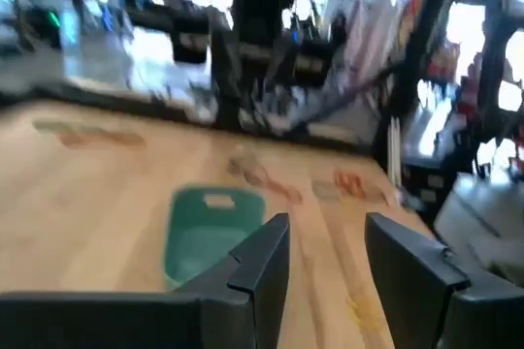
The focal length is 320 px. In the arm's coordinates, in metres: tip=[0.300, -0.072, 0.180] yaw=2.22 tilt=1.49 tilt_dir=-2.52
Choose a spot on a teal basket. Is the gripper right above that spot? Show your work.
Teal basket: at (216, 213)
Where the gripper would land: below the image
Error right in the image ≈ -0.074 m
Error up in the image ≈ 0.236 m
Image right, in the arm's axes = (cos(yaw), sin(yaw)) = (cos(2.22), sin(2.22)) = (-0.605, 0.797)
Image up, in the arm's axes = (-sin(yaw), cos(yaw)) = (-0.797, -0.605)
Move = error right × image right + error up × image up = -0.074 × (-0.605, 0.797) + 0.236 × (-0.797, -0.605) = (-0.143, -0.202) m
Goal = tip + move = (0.300, -0.072) + (-0.143, -0.202) = (0.157, -0.274) m
Distance to move = √((-0.143)² + (-0.202)²) = 0.247 m
Lined up (within 0.02 m)? 0.247 ≥ 0.02, so no
